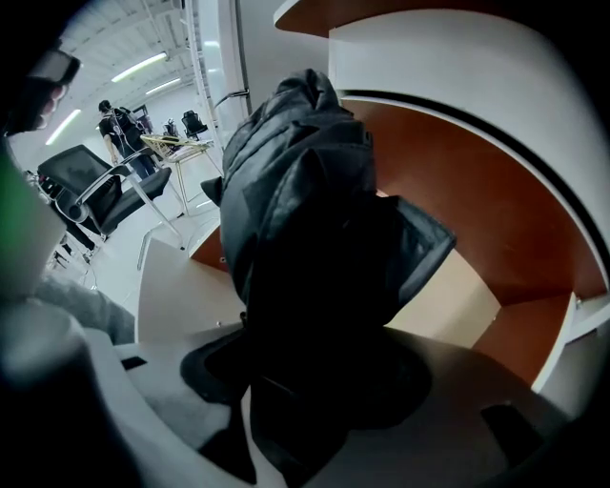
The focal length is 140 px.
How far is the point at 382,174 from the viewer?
171 millimetres

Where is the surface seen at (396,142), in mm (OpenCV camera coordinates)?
(93, -106, 113)

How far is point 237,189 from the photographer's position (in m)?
0.08

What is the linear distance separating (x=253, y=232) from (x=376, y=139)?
6.62 inches

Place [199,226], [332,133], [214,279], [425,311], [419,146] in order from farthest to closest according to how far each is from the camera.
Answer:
[199,226] → [214,279] → [425,311] → [419,146] → [332,133]

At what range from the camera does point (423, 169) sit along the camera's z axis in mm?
110

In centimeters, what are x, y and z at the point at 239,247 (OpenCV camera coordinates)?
(-3.8, 0.0, 7.9)

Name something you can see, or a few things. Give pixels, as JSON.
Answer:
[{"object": "umbrella", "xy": [315, 230]}]

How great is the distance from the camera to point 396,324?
5.17 inches

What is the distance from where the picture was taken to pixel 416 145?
0.319ft

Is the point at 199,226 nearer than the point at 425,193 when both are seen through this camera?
No

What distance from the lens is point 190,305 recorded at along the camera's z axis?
117 millimetres

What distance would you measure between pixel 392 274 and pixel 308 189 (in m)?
0.07

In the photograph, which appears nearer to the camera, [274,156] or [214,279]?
[274,156]

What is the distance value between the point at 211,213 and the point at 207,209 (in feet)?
0.30

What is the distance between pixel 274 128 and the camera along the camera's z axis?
64 mm

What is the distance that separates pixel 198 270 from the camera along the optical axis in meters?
0.16

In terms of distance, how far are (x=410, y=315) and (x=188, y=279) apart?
25.0 centimetres
